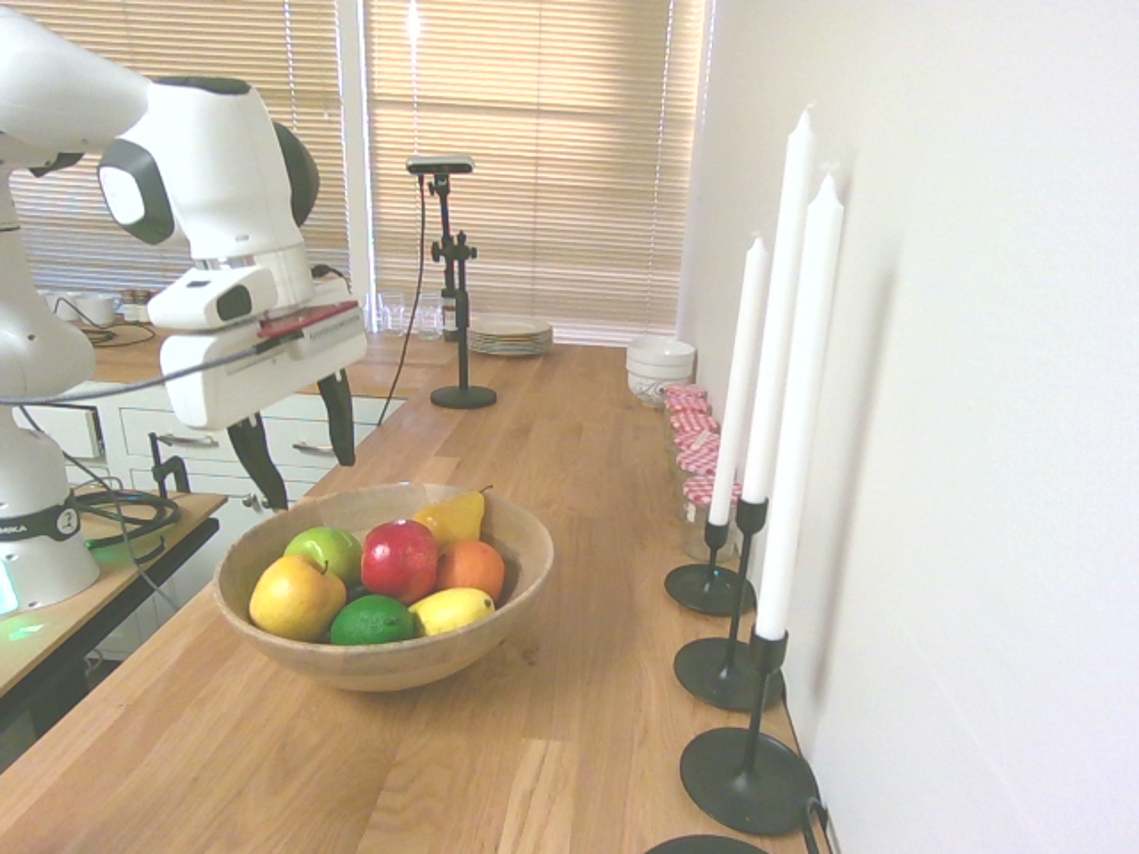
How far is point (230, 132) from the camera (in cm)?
51.9
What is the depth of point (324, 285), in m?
0.659
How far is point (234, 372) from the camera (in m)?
0.560
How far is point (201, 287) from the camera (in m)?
0.536
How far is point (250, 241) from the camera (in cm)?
54.6
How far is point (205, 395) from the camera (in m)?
0.535
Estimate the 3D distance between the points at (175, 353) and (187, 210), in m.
0.111
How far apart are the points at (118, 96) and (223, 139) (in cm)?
27.0
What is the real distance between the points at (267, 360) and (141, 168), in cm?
17.1
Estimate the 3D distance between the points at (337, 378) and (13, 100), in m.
0.391
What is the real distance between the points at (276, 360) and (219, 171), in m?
0.154
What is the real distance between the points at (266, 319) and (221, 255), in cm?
5.9
